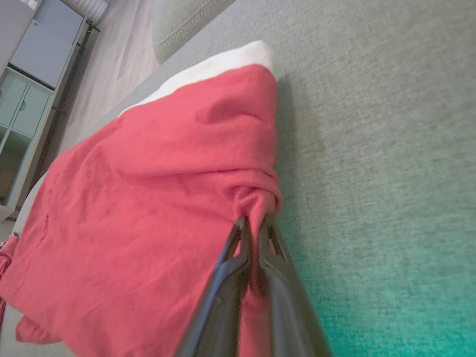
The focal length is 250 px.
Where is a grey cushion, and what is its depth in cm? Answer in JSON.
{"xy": [181, 14], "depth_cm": 38.9}
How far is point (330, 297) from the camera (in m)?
0.095
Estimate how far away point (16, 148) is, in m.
1.809
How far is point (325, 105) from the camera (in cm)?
12.1
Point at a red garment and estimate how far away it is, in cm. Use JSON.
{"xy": [147, 192], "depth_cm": 12.9}
